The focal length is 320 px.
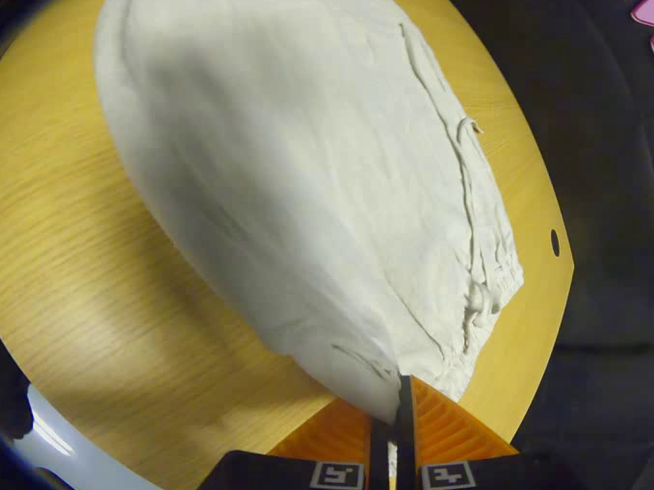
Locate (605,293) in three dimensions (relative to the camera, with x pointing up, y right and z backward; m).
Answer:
(-0.119, 0.583, -0.452)

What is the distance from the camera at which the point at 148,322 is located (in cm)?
11.1

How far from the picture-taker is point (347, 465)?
0.201 feet

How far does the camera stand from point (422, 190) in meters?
0.22

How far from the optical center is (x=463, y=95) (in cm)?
31.8

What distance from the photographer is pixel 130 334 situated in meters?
0.10

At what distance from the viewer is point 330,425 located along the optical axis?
95 millimetres

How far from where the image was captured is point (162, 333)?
11.4cm

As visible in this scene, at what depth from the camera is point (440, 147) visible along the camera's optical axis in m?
0.25

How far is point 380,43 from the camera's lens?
0.774 feet
